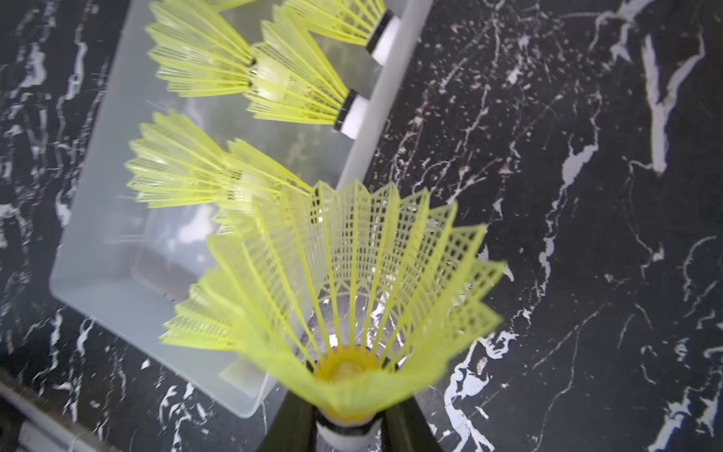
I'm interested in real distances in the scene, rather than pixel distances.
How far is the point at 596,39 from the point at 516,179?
0.095 metres

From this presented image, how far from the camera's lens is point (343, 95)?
0.159 m

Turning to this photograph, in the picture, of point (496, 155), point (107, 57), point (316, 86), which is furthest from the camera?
point (107, 57)

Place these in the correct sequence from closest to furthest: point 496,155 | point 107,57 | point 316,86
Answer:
point 316,86 → point 496,155 → point 107,57

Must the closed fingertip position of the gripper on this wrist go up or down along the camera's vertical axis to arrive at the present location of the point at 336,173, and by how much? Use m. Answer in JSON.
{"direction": "up", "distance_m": 0.090}

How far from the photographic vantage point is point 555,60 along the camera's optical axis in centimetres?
16.9

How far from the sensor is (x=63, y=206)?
0.815 ft

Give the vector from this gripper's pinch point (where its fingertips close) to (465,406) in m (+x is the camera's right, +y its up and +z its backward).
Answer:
(0.082, -0.069, -0.087)

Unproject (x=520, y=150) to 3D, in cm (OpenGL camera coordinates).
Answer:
(11.7, 5.0, -17.3)

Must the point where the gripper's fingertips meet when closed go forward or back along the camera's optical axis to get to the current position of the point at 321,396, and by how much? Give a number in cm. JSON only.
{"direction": "back", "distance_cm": 4.6}

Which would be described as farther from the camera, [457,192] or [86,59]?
[86,59]

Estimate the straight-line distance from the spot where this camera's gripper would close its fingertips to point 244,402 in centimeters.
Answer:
10.0

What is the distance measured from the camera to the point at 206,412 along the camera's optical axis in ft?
0.727

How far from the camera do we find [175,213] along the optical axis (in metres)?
0.221

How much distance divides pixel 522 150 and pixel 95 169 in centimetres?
29.8

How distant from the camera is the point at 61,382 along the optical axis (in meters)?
0.251

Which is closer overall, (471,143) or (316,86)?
(316,86)

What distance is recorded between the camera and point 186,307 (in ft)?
0.502

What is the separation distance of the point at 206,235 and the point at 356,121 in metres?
0.154

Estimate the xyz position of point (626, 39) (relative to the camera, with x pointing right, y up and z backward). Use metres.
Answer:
(0.176, 0.113, -0.162)

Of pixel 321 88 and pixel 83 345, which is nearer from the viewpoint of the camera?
pixel 321 88

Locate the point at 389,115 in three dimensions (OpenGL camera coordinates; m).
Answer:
(0.029, 0.079, -0.189)

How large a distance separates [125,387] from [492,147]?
37.0cm

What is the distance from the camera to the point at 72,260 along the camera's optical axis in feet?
0.607

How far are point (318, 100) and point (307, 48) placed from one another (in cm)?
2.6

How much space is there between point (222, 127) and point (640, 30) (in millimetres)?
298

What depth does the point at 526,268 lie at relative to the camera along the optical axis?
17.4 cm
